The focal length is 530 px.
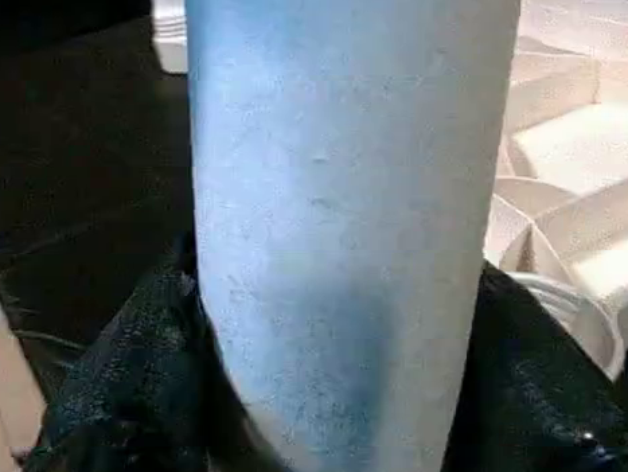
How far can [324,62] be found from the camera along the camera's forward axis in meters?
0.06

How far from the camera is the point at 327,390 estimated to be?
7.1 centimetres

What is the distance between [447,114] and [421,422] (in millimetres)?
44

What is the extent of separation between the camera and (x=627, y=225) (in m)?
0.28

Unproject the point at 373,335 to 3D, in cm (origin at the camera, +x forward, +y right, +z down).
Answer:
(6.9, 0.7, 1.3)

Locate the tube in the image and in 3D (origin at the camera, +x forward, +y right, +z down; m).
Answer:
(352, 156), at (0.060, 0.004, -0.009)

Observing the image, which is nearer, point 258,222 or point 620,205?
point 258,222

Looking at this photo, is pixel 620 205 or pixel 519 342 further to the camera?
pixel 620 205

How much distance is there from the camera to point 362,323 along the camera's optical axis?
68mm

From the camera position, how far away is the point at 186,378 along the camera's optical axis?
0.227 ft

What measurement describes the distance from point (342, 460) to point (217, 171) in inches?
1.73

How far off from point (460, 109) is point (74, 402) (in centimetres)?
5.7

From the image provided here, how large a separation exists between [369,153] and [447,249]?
0.02m

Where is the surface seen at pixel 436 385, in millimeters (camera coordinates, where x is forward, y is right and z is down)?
(77, 17, 21)

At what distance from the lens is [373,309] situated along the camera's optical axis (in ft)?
0.22

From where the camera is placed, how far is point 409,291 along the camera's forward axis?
6.8cm

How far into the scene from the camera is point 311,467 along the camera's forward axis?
0.252 ft
